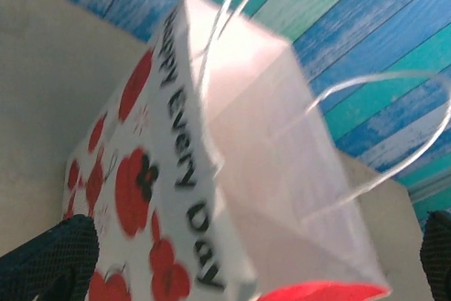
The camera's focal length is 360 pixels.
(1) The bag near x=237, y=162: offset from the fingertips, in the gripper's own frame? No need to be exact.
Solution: Shift 2 cm to the left, 13 cm down and 22 cm forward.
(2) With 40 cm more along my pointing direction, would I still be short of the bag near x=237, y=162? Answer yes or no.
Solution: no
